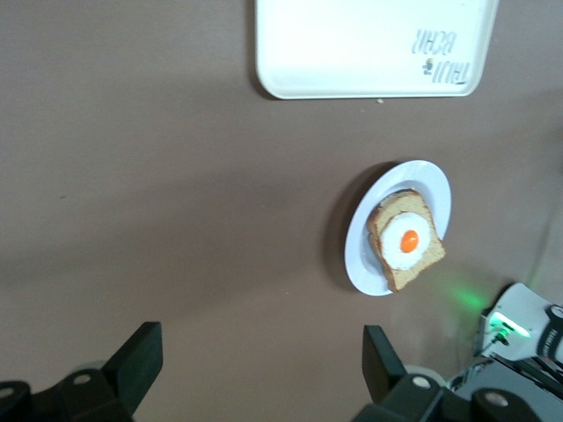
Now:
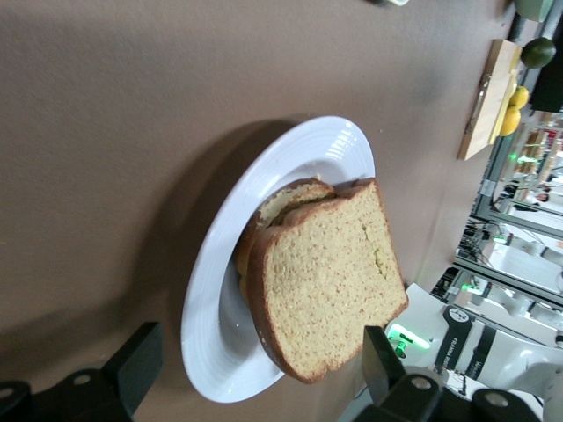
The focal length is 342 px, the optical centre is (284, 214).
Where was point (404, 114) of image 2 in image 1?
[486, 149]
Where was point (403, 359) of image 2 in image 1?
[505, 345]
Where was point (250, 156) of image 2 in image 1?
[377, 178]
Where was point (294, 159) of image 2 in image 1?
[397, 180]
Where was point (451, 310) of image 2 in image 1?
[554, 308]
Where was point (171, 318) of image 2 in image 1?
[339, 246]
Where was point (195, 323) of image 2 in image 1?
[351, 244]
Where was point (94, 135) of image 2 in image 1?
[325, 172]
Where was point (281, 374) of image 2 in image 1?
[389, 291]
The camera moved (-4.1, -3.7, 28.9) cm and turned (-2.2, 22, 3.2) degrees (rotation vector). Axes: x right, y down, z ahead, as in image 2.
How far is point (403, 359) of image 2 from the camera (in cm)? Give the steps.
Match in image 1: (505, 345)
Lens distortion: small
Corrected for the turn = (505, 345) rotated by (2.2, -22, -3.2) degrees = (353, 305)
Shift in y = 305 - 359 = -54 px
Pixels from centre = 305 - 214 = 91 px
Depth = (focal length · move down - pixels from centre · move ahead) / shift = (342 · (-3.7) - 91 · 28.9) / (-54) = (-1265.4 - 2629.9) / (-54) = -3895.3 / (-54) = 72.1 cm
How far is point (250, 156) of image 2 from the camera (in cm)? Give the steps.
Match in image 1: (377, 178)
Lens distortion: small
Corrected for the turn = (377, 178) rotated by (2.2, -22, -3.2) degrees = (241, 164)
Shift in x = 241 - 250 = -9 px, too small to triangulate
Estimated depth ≈ 22.2 cm
